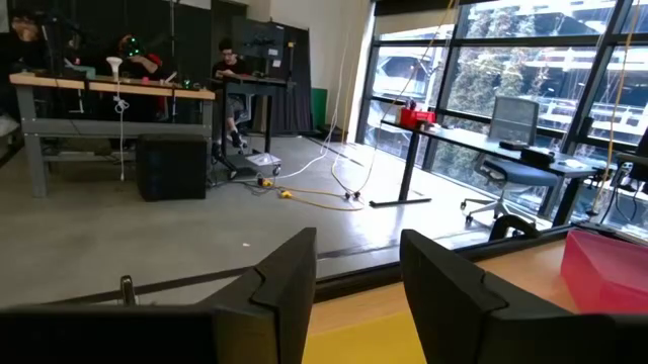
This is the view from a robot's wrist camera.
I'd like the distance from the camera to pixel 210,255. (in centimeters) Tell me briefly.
The estimated depth of pixel 210,255 from the camera is 194.3 cm.

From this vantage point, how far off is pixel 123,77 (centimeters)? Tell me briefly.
Seen from the camera, pixel 123,77 lies at a depth of 249.5 cm.

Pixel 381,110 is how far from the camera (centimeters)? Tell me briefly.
Measured from the camera, pixel 381,110 is 501.2 cm away.

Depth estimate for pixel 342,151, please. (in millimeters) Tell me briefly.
From the viewpoint of this photo, pixel 342,151 is 4899 mm away.

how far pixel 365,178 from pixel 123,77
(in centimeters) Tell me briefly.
Taking depth into account, pixel 365,178 and pixel 123,77 are 247.0 cm apart.

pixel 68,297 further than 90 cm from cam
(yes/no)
yes

